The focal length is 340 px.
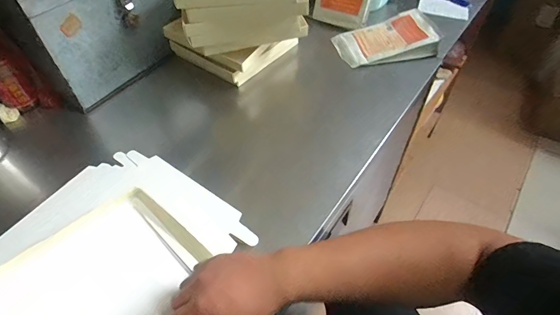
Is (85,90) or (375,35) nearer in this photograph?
(85,90)

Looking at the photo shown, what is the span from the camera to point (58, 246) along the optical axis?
0.473 metres

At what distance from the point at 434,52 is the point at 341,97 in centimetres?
23.7

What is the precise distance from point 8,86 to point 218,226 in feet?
1.750

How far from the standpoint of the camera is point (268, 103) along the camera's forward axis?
878 mm

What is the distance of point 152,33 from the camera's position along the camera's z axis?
2.468 ft

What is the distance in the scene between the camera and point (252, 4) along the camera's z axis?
0.616 m

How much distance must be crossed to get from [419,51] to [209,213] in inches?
23.74

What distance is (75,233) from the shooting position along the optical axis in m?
0.492

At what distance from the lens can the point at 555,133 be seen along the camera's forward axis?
1.675m

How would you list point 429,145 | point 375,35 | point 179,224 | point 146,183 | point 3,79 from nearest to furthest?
point 179,224
point 146,183
point 3,79
point 375,35
point 429,145

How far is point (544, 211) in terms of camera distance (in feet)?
5.163

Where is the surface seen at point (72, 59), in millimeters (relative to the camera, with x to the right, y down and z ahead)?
(-400, -188, 641)

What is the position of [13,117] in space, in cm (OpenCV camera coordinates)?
(-55.7, -8.3, 69.5)

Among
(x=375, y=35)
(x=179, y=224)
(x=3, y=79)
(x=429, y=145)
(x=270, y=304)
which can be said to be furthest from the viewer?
(x=429, y=145)

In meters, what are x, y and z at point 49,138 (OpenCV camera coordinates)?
(-0.506, -0.042, 0.735)

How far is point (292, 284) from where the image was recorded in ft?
1.244

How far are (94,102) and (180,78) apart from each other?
205mm

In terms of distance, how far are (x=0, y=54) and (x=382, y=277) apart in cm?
79.7

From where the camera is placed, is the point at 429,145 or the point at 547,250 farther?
the point at 429,145

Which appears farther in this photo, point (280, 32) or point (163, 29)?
point (163, 29)

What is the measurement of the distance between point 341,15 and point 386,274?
2.321 ft

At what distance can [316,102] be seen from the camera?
2.783ft
